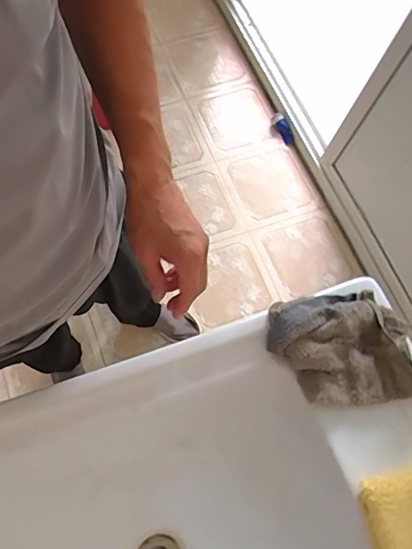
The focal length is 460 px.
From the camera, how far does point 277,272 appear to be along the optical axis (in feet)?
5.11

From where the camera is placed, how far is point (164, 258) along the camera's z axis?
47.0 centimetres

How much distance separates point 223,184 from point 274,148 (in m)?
0.24

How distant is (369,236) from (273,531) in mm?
1174

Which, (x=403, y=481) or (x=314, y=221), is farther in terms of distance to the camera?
(x=314, y=221)

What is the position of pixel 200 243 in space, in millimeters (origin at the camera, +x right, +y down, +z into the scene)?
(-7, -31, 463)

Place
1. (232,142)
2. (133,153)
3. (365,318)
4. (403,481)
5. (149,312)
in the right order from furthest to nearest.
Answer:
(232,142)
(149,312)
(365,318)
(403,481)
(133,153)

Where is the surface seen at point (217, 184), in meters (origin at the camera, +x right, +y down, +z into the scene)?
(0.036, -0.322, 1.678)

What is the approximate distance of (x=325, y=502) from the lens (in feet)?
1.99

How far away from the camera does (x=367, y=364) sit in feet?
1.98

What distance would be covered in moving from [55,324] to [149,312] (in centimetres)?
80.2

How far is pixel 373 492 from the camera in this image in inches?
21.19

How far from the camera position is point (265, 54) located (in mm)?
1815

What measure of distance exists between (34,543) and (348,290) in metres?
0.53

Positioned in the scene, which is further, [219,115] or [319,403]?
[219,115]

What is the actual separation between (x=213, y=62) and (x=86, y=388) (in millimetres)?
1623

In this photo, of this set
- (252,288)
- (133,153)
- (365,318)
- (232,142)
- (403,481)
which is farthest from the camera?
(232,142)

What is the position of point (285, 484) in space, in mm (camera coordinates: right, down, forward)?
(104, 281, 627)

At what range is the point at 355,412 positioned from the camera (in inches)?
23.60

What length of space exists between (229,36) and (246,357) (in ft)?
5.51

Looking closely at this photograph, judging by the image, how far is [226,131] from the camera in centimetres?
173.3

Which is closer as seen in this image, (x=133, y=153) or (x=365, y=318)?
(x=133, y=153)

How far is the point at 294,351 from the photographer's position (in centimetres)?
58.0
